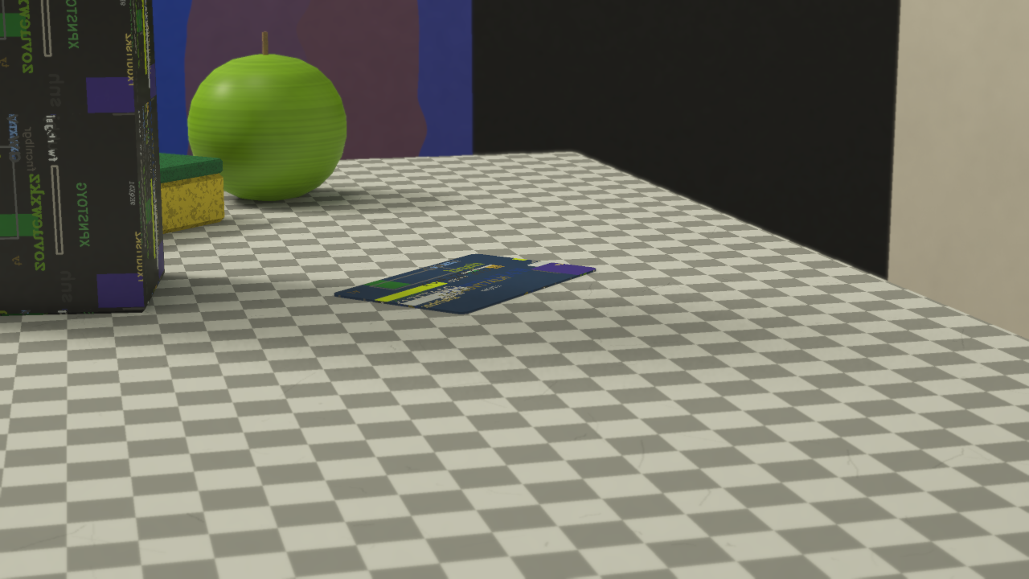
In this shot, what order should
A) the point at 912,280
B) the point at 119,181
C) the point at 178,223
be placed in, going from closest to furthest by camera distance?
the point at 119,181, the point at 178,223, the point at 912,280

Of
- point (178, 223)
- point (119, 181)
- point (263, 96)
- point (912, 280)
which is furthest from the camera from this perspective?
point (912, 280)

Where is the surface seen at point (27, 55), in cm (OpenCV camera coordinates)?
(-14.9, -7.1, 50.4)

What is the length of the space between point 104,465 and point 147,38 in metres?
0.22

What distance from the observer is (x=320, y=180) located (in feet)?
2.43

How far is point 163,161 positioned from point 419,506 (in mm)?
372

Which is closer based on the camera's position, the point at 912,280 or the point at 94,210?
the point at 94,210

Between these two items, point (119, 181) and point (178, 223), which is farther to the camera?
point (178, 223)

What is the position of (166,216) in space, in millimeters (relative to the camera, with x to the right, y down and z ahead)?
(-140, -29, 663)

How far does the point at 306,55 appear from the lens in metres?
1.17

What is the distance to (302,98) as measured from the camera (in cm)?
72.0

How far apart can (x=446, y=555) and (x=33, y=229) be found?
25.1 cm

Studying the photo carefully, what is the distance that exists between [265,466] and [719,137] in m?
3.74

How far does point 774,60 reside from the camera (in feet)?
12.92

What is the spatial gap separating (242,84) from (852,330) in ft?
1.07

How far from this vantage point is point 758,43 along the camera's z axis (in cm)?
395.2

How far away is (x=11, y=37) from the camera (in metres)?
0.50

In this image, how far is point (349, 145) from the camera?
1192 millimetres

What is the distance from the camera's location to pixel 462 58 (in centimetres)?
120.1

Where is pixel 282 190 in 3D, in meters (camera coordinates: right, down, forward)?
(-0.103, -0.044, 0.732)

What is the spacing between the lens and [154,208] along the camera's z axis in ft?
1.83

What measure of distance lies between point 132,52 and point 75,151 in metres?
0.04

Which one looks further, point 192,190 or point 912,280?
point 912,280
